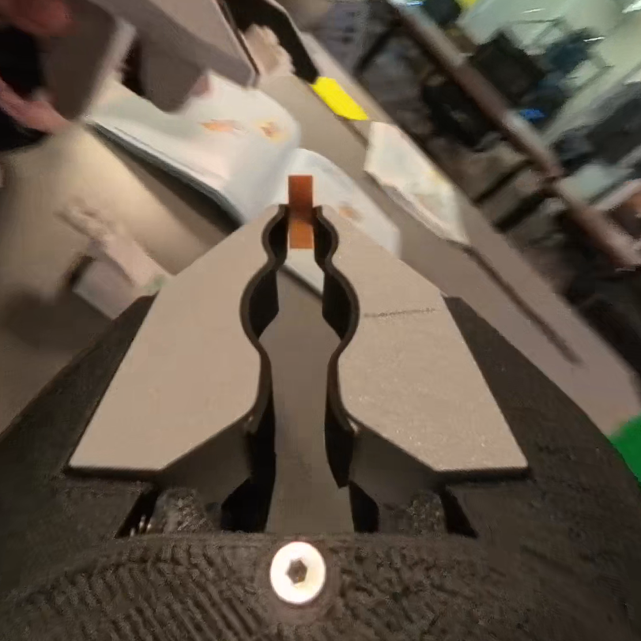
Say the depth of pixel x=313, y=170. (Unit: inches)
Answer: 15.7 inches.
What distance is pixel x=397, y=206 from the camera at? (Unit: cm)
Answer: Looks like 50.6 centimetres.
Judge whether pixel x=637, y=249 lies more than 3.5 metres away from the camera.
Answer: No.
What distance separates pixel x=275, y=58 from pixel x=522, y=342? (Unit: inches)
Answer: Best guess: 18.1 inches.
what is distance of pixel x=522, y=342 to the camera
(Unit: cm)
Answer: Its depth is about 52.0 centimetres.
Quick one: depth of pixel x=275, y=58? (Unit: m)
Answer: Depth: 0.137 metres.
